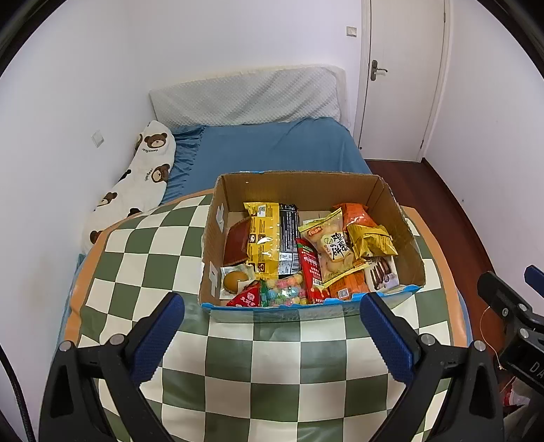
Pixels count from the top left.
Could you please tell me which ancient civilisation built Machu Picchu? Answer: Machu Picchu was built by the Inca civilisation, in the fifteenth century.
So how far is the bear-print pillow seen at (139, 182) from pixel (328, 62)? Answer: 62.7 inches
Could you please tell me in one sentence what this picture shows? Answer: It shows an open cardboard box of assorted packets on a checked tablecloth, with a bed and a door in the background.
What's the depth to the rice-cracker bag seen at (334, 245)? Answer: 14.1 inches
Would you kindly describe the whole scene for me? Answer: A table with a green and white checked cloth stands in a white-walled room, holding an open box full of colourful packets. Behind it are a bed and a white door, with a dark reddish-brown floor to the right. Black robotic parts are visible along the lower edges of the view.
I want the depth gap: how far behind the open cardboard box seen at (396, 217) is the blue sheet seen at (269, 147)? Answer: 37.9 inches
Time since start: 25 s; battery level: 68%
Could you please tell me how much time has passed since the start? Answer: 25 seconds.
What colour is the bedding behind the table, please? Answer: Blue.
